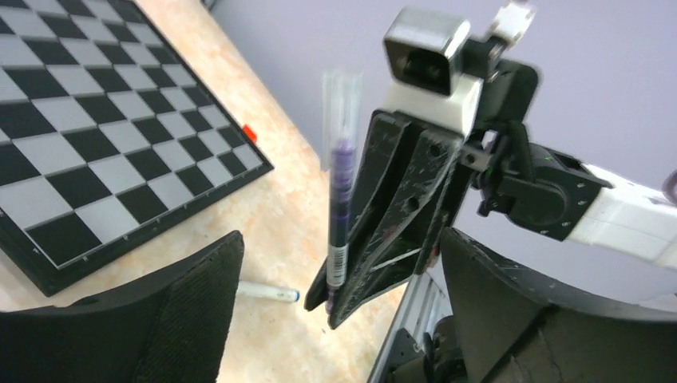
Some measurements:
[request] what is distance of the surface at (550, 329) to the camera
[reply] 7.3 centimeters
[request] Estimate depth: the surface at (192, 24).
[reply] 61.9 centimeters
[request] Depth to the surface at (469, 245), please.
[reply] 12.2 centimeters
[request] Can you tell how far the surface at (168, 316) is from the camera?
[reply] 8.2 centimeters
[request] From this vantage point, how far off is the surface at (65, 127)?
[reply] 30.7 centimeters
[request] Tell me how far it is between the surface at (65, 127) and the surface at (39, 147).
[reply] 3.4 centimeters
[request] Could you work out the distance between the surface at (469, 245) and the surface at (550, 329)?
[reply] 5.1 centimeters
